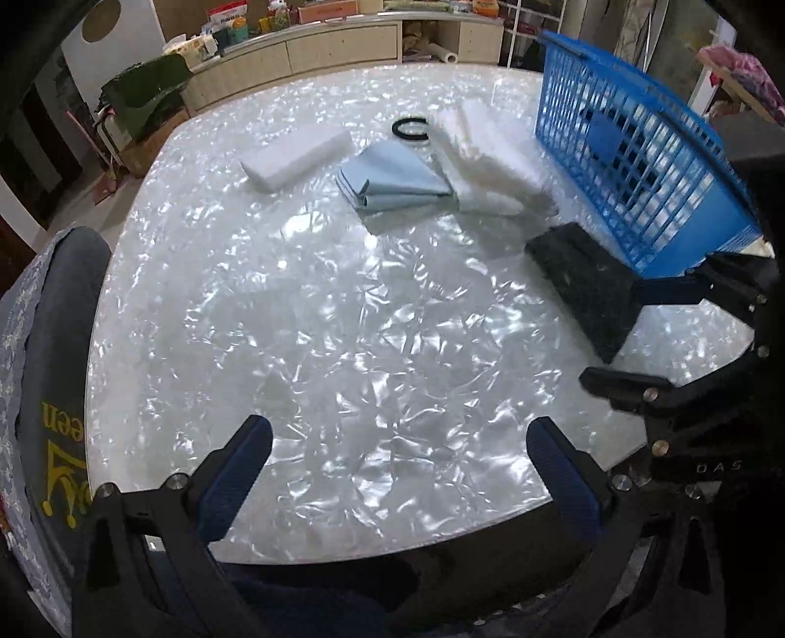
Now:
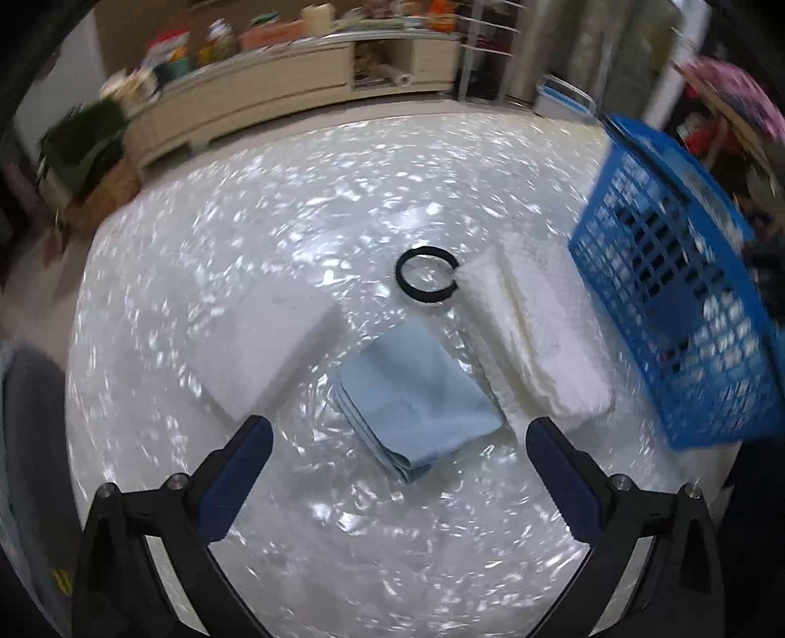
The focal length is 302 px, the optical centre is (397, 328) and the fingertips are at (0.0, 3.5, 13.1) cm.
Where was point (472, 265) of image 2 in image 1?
[439, 114]
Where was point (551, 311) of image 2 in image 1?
[493, 135]
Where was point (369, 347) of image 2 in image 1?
[363, 152]
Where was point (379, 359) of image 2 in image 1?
[367, 155]
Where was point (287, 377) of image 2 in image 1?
[304, 167]
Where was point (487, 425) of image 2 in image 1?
[437, 188]
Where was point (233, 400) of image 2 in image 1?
[264, 169]
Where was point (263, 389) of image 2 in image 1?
[286, 165]
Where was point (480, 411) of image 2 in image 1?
[432, 182]
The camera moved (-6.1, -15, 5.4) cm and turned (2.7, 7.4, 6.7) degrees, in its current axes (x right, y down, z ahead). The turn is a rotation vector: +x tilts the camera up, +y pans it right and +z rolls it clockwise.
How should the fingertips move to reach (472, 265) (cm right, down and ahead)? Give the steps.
In image 1: (439, 114)
Lens distortion: too large to triangulate
Depth by eye ≈ 18.2 cm
Right of the camera ≈ 4.7 cm
Down from the camera ≈ -3.9 cm
From the fingertips = (right, down, depth) - fingertips = (4.7, -3.9, 18.2) - (0.0, 3.5, 13.1) = (4.7, -7.4, 5.1) cm
Would closing now pinch that exact spot? no
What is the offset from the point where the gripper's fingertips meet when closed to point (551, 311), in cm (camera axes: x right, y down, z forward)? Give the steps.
In image 1: (493, 135)
Lens distortion: too large to triangulate
Depth by eye ≈ 16.9 cm
Right of the camera ≈ 9.5 cm
Down from the camera ≈ -1.0 cm
From the fingertips = (right, down, depth) - fingertips = (9.5, -1.0, 16.9) - (0.0, 3.5, 13.1) = (9.5, -4.5, 3.8) cm
Would closing now pinch that exact spot? no
